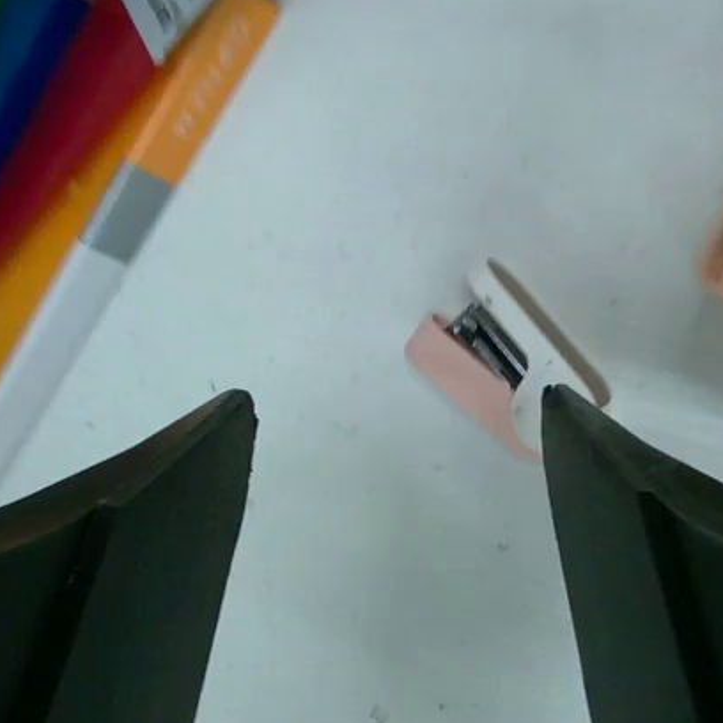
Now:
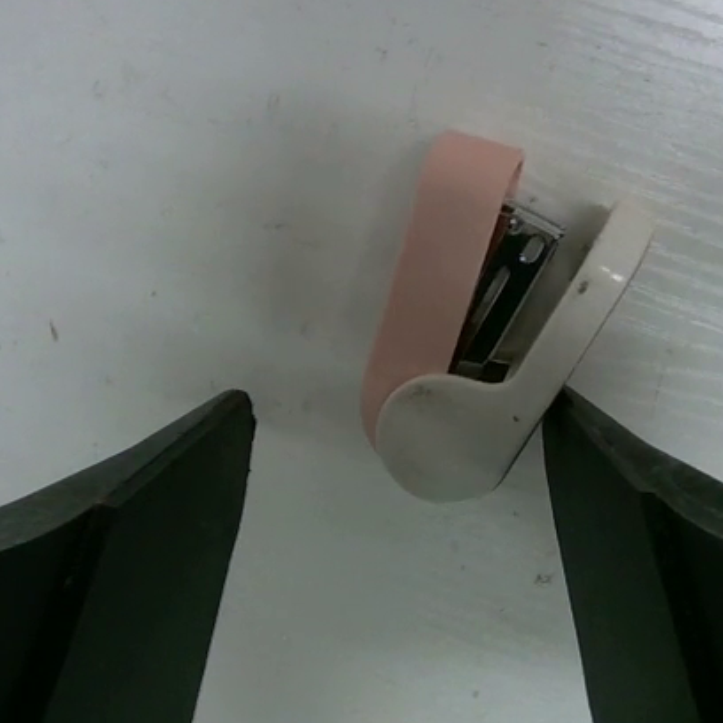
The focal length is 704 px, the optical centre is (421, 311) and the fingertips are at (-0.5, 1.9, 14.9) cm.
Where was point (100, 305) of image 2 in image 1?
[241, 369]
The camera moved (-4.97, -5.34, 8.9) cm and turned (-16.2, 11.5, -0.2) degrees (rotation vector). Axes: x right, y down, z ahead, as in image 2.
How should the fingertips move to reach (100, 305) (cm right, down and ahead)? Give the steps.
Same point in image 1: (241, 369)
Lens distortion: small
Corrected for the turn = (241, 369) rotated by (16.2, -11.5, 0.2) degrees = (74, 163)
Disparity in y = 163 - 305 = -142 px
Pixels from centre = 163 - 311 = -148 px
Depth = (focal length * move down - pixels from centre * move ahead) / disparity = (704 * (-5.34) - (-148) * 8.9) / (-142) = (-3759.36 - (-1317.2)) / (-142) = -2442.16 / (-142) = 17.2 cm
Right of the camera = (x - centre x) * depth / focal length = (100 - 421) * 17.2 / 704 = -7.8 cm
Down from the camera = (y - centre y) * depth / focal length = (305 - 311) * 17.2 / 704 = -0.1 cm
From the fingertips = (right, down, depth) - fingertips = (-7.8, -0.1, 17.2) - (-0.5, 1.9, 14.9) = (-7.3, -2.0, 2.3) cm
Is that point where the fingertips would close? no
